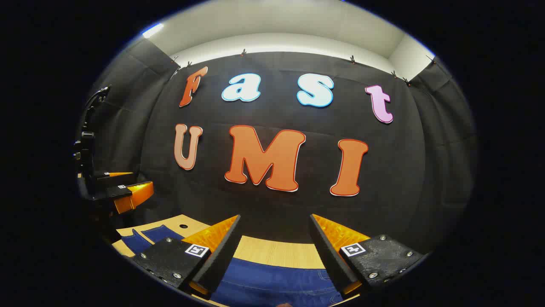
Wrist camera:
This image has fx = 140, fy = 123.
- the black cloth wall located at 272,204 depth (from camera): 657 millimeters
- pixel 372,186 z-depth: 585 millimeters
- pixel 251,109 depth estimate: 645 millimeters
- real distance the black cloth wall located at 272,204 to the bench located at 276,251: 309 millimeters
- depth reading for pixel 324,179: 620 millimeters
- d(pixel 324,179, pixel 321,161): 102 millimeters
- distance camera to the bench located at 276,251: 562 millimeters
